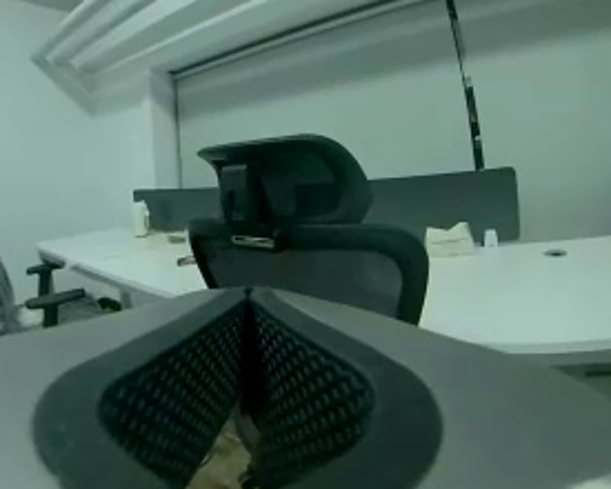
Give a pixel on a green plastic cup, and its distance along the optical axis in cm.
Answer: I can't answer that: there isn't a green plastic cup in the photo.
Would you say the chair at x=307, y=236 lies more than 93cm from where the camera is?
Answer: No
